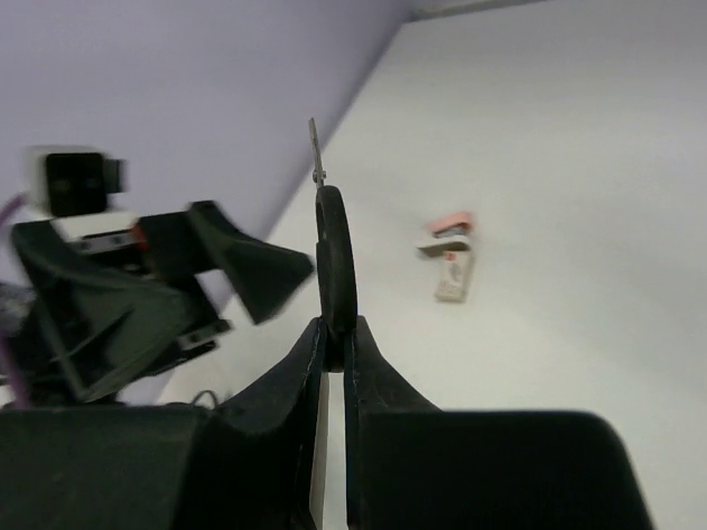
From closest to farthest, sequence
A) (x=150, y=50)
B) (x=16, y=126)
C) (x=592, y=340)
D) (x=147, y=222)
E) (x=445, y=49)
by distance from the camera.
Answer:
1. (x=147, y=222)
2. (x=592, y=340)
3. (x=16, y=126)
4. (x=150, y=50)
5. (x=445, y=49)

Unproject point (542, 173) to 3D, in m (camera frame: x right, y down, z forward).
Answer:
(0.199, -0.097, 0.464)

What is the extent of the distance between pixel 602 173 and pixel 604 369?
189 mm

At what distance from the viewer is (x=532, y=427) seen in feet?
0.105

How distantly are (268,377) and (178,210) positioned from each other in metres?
0.686

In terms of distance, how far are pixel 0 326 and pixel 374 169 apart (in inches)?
19.63

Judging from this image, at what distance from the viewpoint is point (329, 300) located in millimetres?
133

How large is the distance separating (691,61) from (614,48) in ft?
0.277

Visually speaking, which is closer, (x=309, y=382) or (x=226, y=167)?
(x=309, y=382)

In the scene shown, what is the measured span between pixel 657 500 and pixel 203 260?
13.69 inches

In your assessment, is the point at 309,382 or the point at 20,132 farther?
the point at 20,132

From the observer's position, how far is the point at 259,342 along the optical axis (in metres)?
0.670

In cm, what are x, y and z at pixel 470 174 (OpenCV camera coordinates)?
(14.0, -10.9, 53.3)

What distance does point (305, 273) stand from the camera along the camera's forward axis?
0.848ft

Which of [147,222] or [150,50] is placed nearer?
[147,222]

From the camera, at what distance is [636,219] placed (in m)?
0.378

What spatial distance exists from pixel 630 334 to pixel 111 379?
0.359m

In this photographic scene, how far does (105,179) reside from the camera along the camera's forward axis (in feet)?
0.988

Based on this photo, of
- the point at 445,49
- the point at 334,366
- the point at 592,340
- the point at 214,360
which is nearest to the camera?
the point at 334,366

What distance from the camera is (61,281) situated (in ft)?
0.759

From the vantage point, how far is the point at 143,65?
63.0 centimetres

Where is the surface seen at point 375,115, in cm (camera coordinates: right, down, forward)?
(3.7, -24.6, 73.3)

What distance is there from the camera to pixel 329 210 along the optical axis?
0.141m
